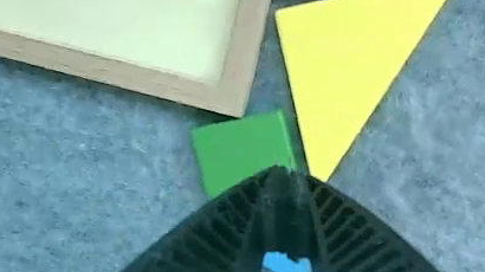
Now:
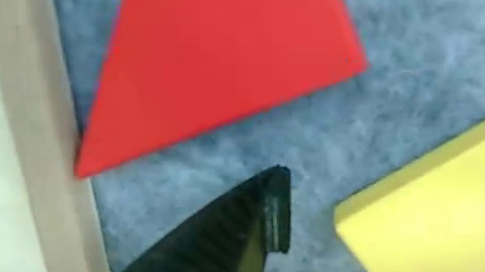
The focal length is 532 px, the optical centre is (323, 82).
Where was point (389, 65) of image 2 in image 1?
out of view
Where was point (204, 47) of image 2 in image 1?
out of view
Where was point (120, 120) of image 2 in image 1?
out of view
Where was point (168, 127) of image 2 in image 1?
out of view
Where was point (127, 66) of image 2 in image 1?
out of view
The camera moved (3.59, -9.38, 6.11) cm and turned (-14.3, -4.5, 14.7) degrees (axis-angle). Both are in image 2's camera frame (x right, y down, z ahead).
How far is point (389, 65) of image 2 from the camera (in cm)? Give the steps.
Same point in image 1: out of view, so can't triangulate
Depth by eye ≈ 11.3 cm
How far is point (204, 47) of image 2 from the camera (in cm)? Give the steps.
Same point in image 1: out of view, so can't triangulate
Depth by eye ≈ 10.4 cm
